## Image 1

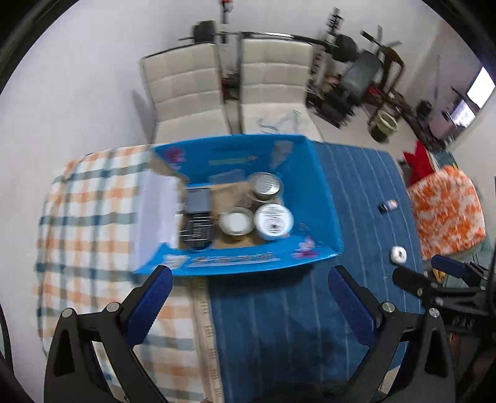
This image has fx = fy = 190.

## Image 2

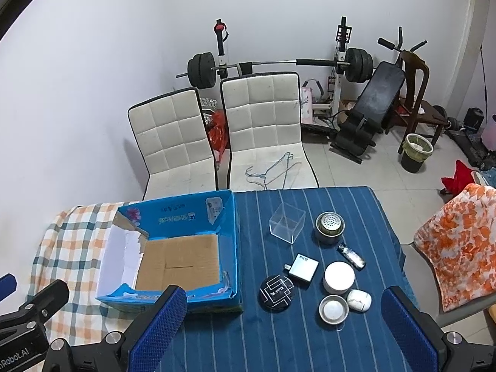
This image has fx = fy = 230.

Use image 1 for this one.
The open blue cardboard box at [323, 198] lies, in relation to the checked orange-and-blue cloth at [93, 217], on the right side of it in the image.
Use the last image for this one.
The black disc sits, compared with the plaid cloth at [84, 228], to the right in the photo.
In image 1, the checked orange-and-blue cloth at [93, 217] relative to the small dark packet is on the left.
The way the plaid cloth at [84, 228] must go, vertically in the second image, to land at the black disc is down.
